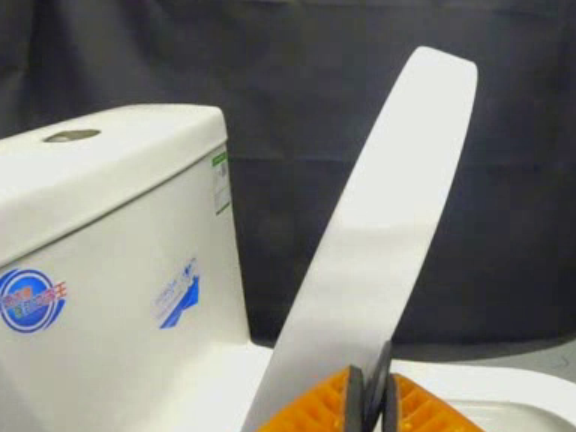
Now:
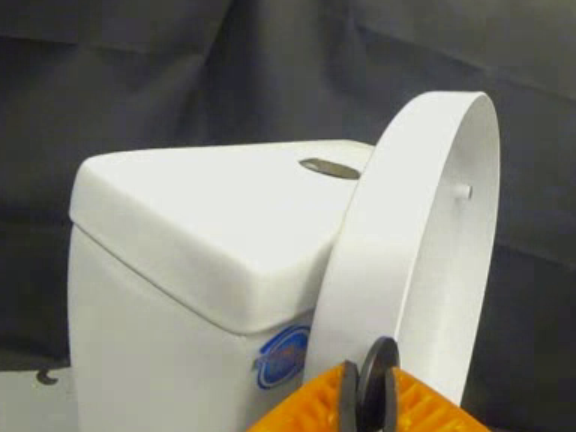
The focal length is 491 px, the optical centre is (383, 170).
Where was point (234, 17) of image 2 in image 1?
[45, 23]
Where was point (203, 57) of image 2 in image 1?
[29, 70]
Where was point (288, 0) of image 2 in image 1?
out of view
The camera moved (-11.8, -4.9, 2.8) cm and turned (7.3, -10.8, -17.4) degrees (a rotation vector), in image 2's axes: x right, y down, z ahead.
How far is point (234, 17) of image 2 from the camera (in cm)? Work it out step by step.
In image 1: (45, 23)
Lens distortion: too large to triangulate
Depth by eye ~ 97.8 cm
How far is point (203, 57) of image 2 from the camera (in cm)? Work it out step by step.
In image 1: (29, 70)
Lens distortion: too large to triangulate
Depth by eye ~ 96.8 cm
